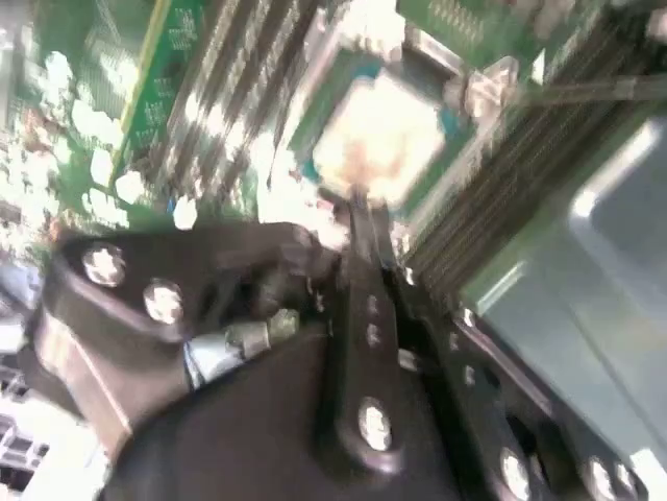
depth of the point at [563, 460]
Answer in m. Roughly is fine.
about 0.08m
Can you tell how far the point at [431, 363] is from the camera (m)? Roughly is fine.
about 0.09m
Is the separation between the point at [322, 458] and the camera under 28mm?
no
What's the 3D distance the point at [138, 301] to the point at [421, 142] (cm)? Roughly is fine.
about 13cm
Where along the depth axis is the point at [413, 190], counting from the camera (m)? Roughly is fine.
about 0.18m
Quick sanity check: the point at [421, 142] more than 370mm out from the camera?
no
